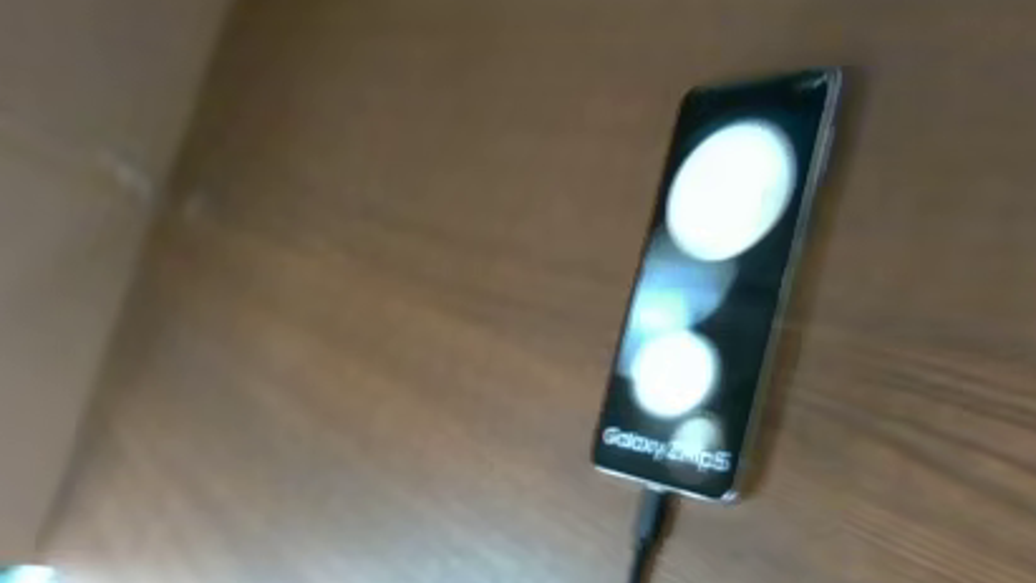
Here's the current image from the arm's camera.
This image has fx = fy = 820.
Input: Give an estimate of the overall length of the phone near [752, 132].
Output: From one end to the other, the phone near [752, 132] is roughly 16.6cm.
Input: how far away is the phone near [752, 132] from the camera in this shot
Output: The phone near [752, 132] appears at a camera distance of 32.3cm.
